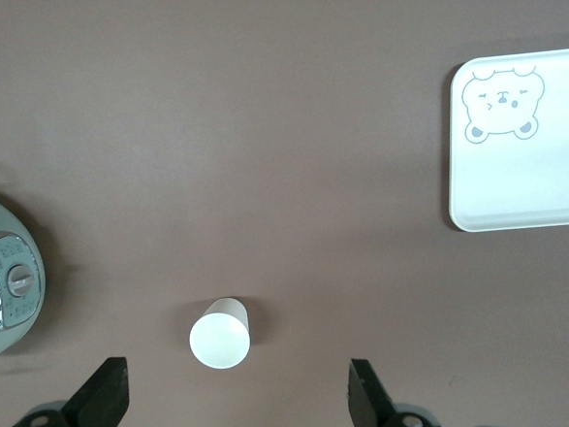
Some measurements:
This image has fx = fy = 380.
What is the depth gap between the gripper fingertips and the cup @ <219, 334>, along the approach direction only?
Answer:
301 mm.
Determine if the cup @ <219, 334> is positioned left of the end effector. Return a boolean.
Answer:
True
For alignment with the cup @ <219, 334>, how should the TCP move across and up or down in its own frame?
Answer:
Left: 43 mm; down: 86 mm.
